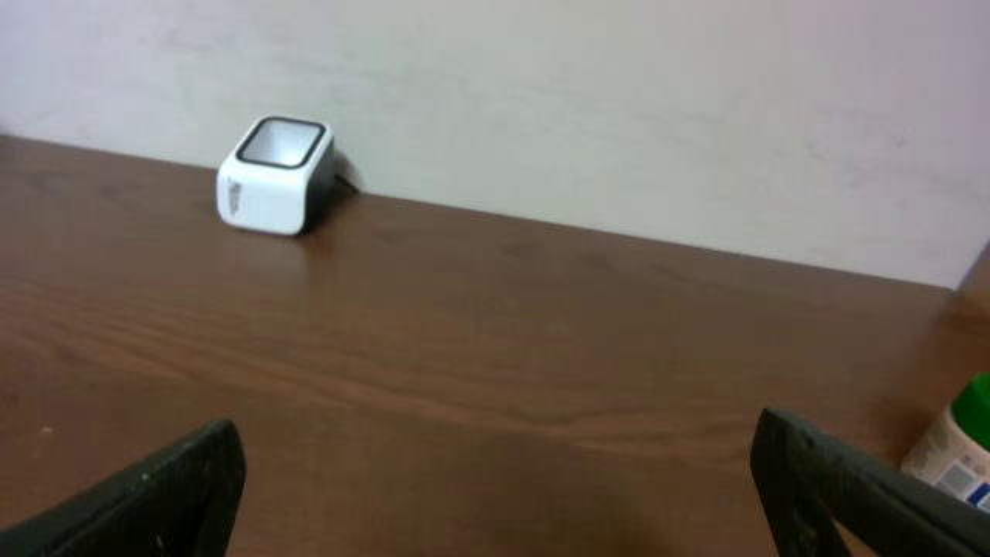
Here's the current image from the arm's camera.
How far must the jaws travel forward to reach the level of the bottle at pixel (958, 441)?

16.1 cm

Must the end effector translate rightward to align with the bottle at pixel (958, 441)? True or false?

true

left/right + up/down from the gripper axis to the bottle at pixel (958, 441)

27.9 cm right, 14.3 cm down

